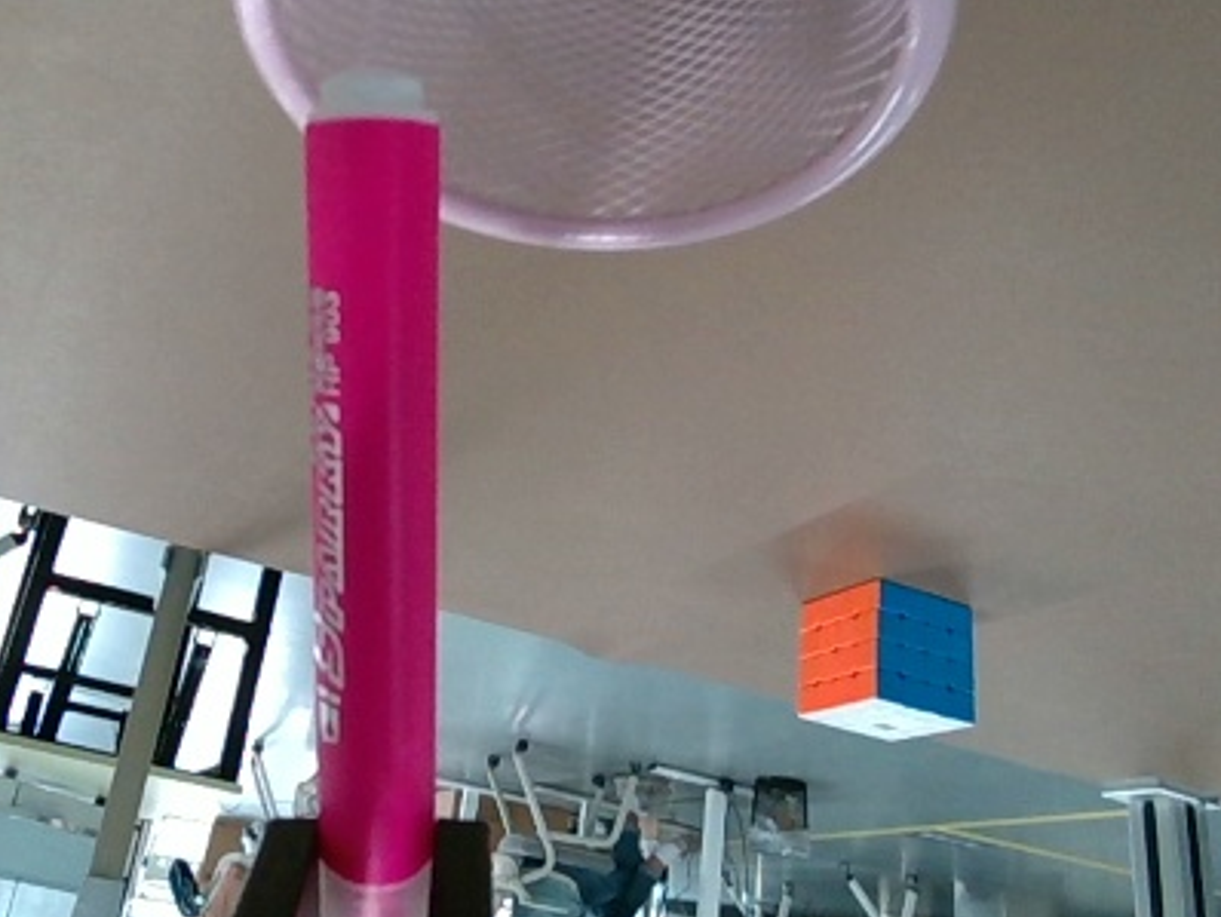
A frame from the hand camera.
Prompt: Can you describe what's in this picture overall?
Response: A dark gripper holds a bright pink marker over a plain brownish surface, next to a pale pink mesh container with a round rim. A puzzle cube with orange, blue and white faces sits on the same surface. The view appears upside down, with a room containing dark-framed windows, furniture and other equipment in the background.

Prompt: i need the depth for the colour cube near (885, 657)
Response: 54.8 centimeters

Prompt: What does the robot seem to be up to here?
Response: Probably putting the marker in the mesh container.

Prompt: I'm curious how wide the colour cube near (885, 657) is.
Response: 8.2 centimeters

